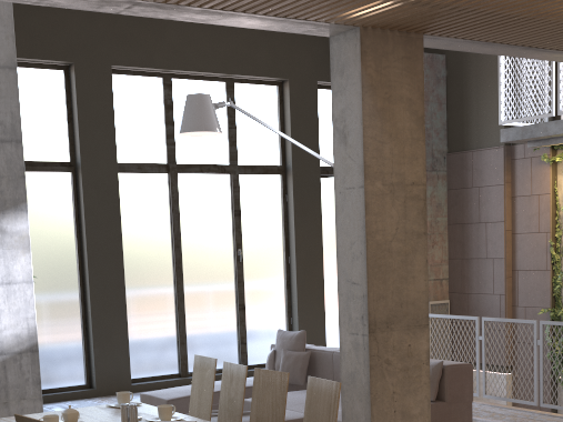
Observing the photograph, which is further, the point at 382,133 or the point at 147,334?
the point at 147,334

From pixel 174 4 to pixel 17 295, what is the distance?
213 inches

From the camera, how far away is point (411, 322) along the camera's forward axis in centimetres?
653

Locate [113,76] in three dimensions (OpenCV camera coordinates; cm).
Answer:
(-219, -172, 1338)

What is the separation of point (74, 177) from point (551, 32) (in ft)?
25.1

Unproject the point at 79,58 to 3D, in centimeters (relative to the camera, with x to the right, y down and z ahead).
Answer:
(-254, -187, 1293)

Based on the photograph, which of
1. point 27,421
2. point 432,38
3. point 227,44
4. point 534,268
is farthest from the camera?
point 227,44

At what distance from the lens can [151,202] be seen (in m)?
13.6

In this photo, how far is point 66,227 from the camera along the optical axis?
42.3ft

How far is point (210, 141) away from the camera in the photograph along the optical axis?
14.1 metres

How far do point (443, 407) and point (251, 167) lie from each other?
21.8ft

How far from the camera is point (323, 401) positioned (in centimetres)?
517

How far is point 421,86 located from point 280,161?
810 cm

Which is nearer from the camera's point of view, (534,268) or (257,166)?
(534,268)

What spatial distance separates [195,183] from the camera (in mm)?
13937

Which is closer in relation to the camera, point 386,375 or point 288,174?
point 386,375

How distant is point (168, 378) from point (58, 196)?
2.86 meters

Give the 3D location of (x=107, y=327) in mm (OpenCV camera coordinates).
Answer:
(-2300, 1530, 12879)

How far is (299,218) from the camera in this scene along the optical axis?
47.9 ft

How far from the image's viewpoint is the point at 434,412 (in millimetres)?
8414

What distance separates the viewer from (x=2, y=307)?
1018cm

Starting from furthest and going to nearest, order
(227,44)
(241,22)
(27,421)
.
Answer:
(227,44), (241,22), (27,421)

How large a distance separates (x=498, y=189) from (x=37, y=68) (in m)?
6.25
